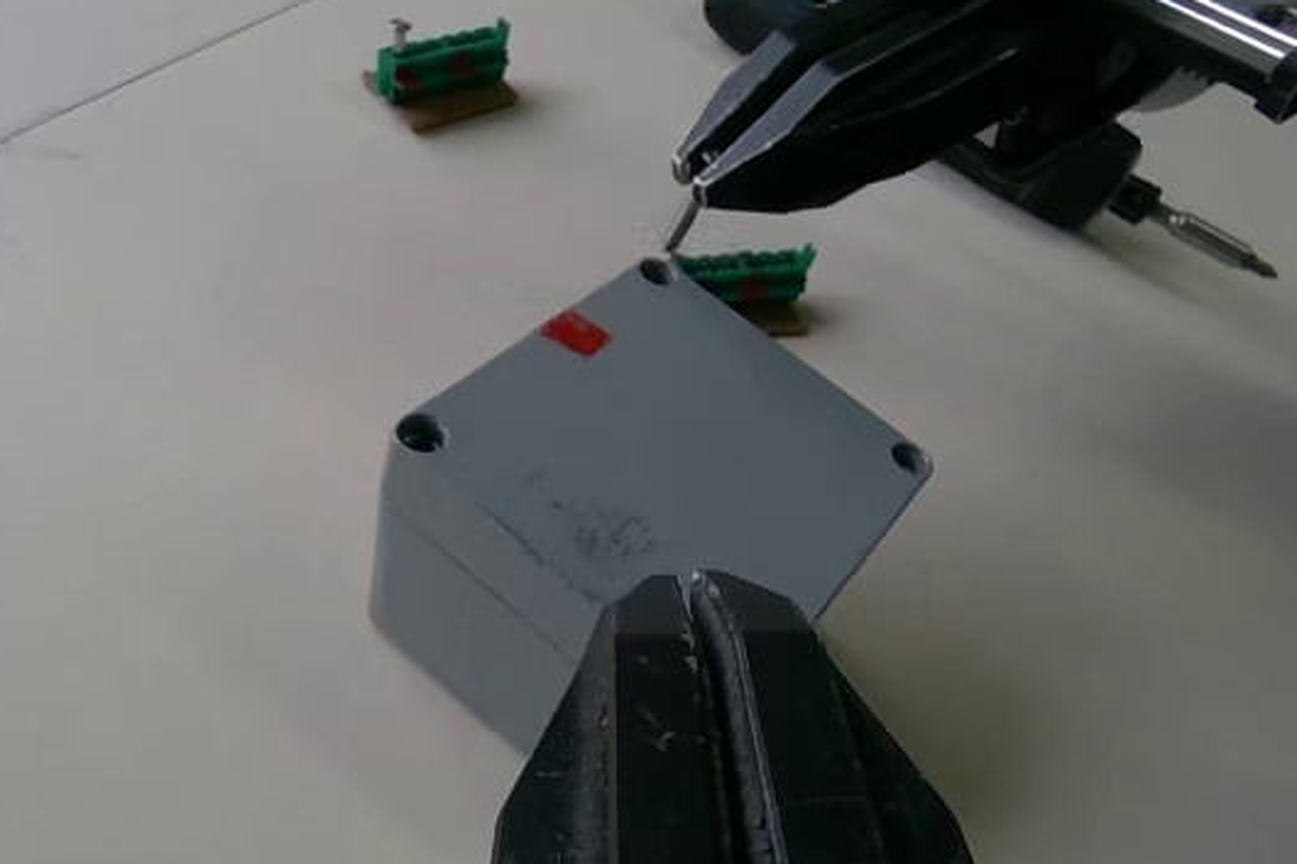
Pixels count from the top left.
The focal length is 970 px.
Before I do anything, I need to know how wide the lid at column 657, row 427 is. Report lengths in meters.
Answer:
0.069 m
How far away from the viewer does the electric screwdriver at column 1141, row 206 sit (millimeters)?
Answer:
350 mm
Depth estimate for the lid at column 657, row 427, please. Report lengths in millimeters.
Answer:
168 mm
